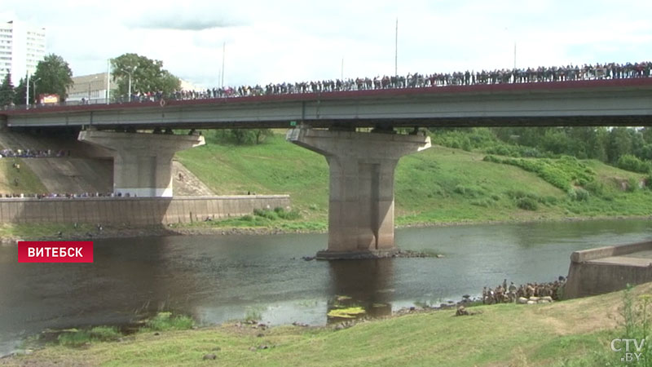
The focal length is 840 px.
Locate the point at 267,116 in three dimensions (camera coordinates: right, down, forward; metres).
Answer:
(-4.57, -5.28, 66.12)

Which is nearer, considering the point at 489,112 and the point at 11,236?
the point at 489,112

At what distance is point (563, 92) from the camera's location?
156 ft

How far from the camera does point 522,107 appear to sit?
50250 millimetres

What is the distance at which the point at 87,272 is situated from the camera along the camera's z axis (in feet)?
175

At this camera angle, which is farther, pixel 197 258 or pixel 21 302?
pixel 197 258

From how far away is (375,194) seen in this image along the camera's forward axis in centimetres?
6438

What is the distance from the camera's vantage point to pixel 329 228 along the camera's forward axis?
6338 centimetres

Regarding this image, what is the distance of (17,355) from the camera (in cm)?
3006

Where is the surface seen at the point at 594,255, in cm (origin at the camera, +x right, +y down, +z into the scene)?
(1181, 317, 3706)

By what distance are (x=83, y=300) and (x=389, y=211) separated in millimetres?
28130

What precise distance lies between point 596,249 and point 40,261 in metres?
39.7

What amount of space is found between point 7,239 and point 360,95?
32.6 m

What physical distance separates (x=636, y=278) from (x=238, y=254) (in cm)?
3615

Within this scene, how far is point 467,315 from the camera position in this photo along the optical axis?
26844mm

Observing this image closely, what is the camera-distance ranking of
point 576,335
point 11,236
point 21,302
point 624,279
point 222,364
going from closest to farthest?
point 576,335
point 222,364
point 624,279
point 21,302
point 11,236

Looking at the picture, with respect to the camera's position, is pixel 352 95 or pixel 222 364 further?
pixel 352 95

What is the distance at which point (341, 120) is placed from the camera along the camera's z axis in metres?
61.1

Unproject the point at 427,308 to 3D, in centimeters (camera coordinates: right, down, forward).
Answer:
(475, 586, 3944)

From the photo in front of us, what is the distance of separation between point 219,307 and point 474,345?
71.3ft

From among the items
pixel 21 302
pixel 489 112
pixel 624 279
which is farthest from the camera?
pixel 489 112

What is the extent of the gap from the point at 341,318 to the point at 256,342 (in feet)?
26.7

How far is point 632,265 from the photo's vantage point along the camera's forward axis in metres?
34.4
